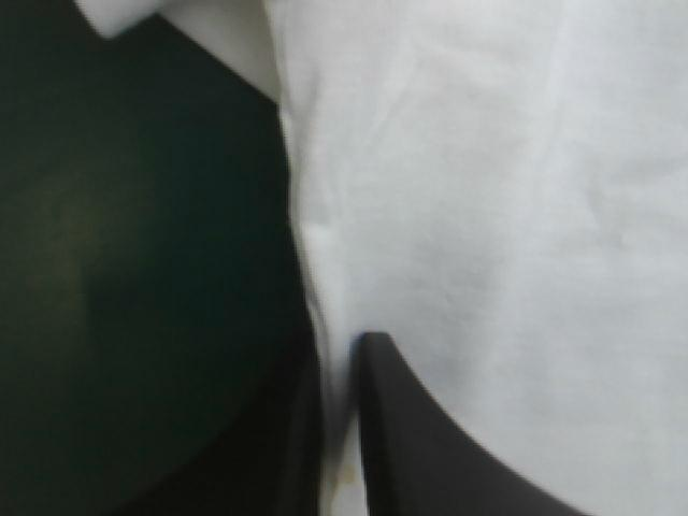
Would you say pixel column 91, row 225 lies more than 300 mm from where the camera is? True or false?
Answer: False
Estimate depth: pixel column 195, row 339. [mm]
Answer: ~121 mm
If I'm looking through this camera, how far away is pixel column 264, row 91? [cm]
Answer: ~10.8 cm
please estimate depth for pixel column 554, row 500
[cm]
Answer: ~6.2 cm
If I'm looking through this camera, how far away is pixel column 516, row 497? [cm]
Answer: ~6.1 cm
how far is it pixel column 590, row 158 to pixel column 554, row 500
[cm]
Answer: ~8.0 cm
